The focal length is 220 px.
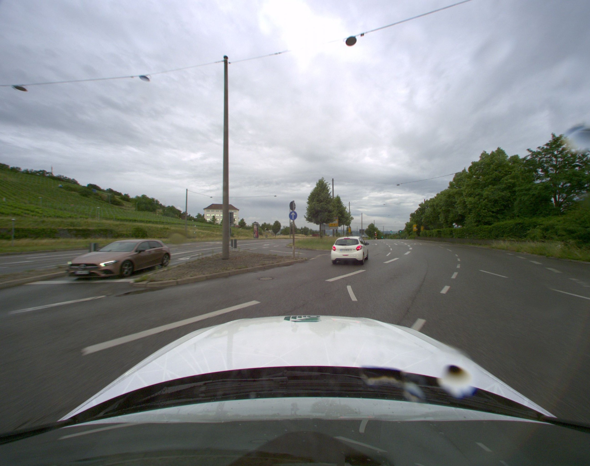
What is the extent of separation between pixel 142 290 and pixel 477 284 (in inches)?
406

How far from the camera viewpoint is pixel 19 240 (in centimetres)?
4000

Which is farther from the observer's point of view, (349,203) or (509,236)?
(349,203)

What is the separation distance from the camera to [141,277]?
296 inches

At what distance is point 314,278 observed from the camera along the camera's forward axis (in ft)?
25.5

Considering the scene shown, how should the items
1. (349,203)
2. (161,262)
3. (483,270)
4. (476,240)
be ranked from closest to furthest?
(483,270) → (161,262) → (476,240) → (349,203)

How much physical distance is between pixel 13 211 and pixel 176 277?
3089 inches

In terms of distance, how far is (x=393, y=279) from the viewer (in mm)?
7542

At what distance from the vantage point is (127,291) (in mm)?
6489

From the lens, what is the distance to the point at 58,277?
860cm

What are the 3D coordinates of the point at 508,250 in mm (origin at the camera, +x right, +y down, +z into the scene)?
(18171, 1608, 19141)

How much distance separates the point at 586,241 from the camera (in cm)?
1253

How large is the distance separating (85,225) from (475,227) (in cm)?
7563

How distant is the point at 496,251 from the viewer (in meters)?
19.5

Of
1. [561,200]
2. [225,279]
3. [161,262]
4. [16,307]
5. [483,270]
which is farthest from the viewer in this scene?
[561,200]

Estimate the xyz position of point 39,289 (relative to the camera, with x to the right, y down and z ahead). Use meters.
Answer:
(-7.86, 1.74, 6.68)

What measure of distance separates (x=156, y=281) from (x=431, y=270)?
10.3 meters

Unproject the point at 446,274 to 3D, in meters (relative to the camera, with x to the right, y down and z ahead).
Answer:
(5.57, 1.58, 8.36)

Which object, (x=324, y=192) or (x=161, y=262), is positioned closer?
(x=161, y=262)

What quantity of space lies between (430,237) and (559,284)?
47.2 metres

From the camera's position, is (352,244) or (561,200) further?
(561,200)

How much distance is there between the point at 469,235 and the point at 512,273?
29479 millimetres

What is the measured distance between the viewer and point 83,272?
25.4ft
